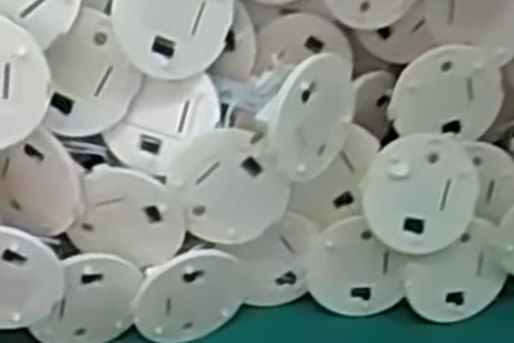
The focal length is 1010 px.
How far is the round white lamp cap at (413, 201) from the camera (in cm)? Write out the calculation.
Endpoints: (420, 134), (420, 255)
Real span ≈ 4.0 cm
Apparent span = 255 − 134 = 121 px
Distance = focal length × real span / apparent span = 1010 × 4.0 / 121 = 33.4 cm
